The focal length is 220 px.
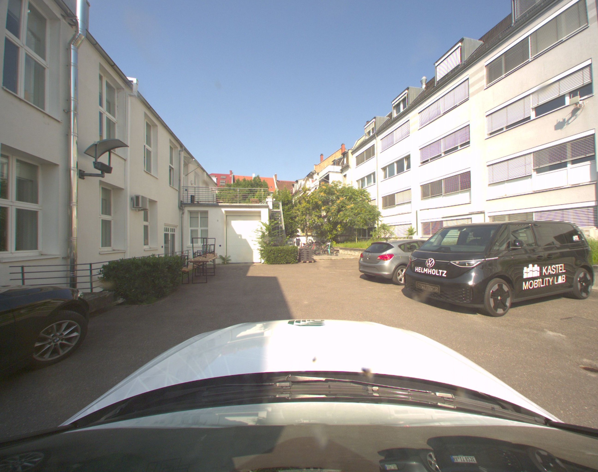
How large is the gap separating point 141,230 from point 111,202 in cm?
171

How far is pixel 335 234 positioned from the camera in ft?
79.6

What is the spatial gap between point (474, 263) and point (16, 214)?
10.2 m

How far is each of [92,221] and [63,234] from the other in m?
1.18

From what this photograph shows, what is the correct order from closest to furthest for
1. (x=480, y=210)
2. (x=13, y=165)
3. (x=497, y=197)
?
(x=13, y=165) < (x=497, y=197) < (x=480, y=210)

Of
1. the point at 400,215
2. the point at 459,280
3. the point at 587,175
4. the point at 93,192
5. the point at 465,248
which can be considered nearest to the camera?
the point at 459,280

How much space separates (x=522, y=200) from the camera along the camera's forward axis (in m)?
12.0

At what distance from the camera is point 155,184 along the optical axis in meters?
11.5

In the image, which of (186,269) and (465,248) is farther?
(186,269)

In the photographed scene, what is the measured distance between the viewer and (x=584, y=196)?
9.88 meters

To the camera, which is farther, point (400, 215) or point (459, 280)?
point (400, 215)

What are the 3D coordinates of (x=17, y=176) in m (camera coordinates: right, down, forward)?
(-6.80, -1.37, 5.32)

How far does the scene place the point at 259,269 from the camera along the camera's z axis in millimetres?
11157

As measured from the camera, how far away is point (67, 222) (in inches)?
244

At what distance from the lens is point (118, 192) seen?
28.7 ft

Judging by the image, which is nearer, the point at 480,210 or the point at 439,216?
the point at 480,210

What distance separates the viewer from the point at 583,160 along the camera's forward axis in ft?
40.1

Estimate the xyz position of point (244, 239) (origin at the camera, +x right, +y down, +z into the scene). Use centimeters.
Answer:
(-424, 37, 1609)

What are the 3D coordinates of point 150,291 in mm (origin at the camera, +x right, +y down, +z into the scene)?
(-3723, 1374, 5471)

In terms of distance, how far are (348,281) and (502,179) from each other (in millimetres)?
12268

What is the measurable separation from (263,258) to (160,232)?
6.26 metres

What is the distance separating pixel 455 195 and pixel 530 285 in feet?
43.5

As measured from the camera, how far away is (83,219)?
22.3ft
